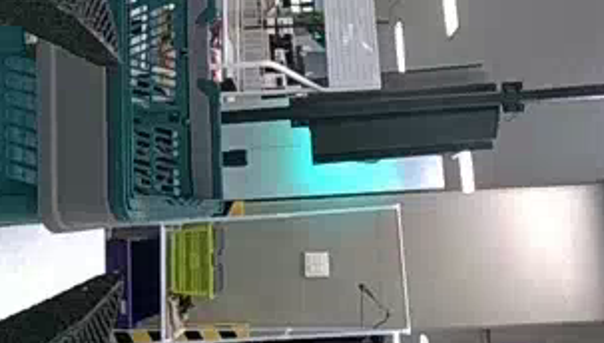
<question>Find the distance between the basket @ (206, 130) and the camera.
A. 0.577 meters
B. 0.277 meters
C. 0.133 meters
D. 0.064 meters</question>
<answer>A.</answer>
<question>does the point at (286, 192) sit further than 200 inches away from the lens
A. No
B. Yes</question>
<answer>A.</answer>
